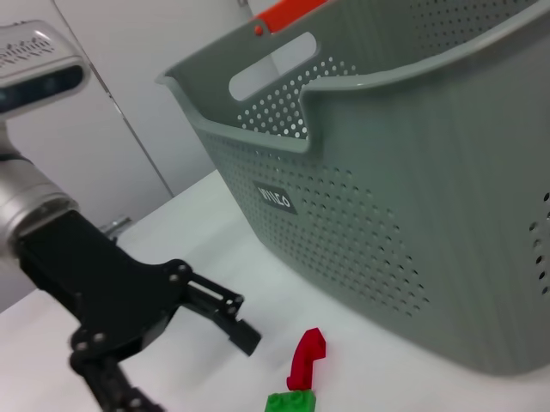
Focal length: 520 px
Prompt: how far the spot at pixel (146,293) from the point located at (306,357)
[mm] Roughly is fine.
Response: Approx. 121 mm.

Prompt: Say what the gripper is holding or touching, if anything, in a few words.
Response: Nothing, it looks empty

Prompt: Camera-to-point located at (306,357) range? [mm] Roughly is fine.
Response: Approx. 367 mm.

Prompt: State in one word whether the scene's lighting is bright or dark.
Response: Bright

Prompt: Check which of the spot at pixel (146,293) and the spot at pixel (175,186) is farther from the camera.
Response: The spot at pixel (175,186).

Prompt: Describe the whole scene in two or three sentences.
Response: A large grey-green plastic basket with many small holes stands on a white surface, with an orange-red piece visible at its top edge. In front of it are a curved red piece and a green studded block. Part of a white robot arm with a black gripper is visible on the left.

